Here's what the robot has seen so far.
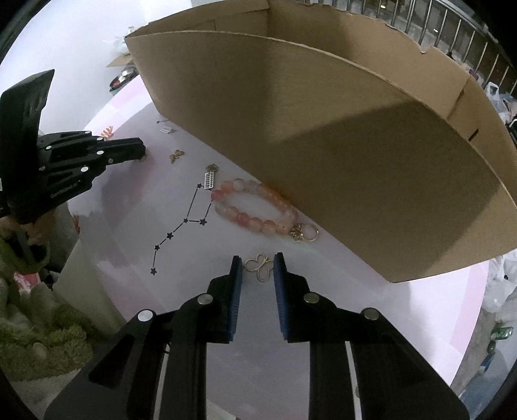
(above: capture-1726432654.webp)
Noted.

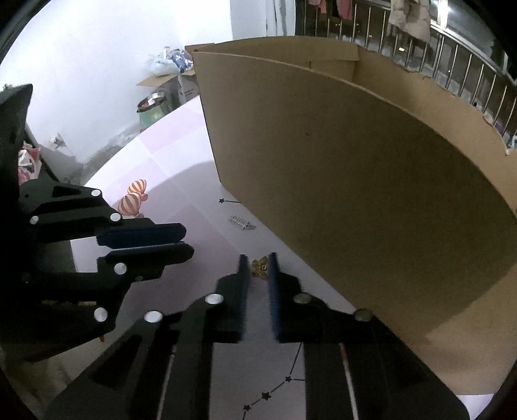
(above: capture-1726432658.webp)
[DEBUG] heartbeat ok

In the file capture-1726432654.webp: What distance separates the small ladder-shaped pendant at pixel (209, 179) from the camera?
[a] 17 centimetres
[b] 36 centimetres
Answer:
a
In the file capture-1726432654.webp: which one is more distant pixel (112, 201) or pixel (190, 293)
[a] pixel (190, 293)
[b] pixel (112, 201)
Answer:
b
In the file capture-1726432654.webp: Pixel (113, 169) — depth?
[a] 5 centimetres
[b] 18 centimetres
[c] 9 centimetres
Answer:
b
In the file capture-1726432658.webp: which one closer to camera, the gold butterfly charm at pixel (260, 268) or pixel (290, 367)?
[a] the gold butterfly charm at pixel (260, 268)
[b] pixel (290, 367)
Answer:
b
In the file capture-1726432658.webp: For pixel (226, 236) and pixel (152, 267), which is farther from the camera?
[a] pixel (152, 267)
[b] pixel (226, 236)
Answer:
b
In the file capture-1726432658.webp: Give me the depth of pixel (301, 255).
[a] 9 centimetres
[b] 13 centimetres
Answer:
b
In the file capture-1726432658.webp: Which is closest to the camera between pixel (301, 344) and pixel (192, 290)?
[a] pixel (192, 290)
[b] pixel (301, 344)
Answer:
b
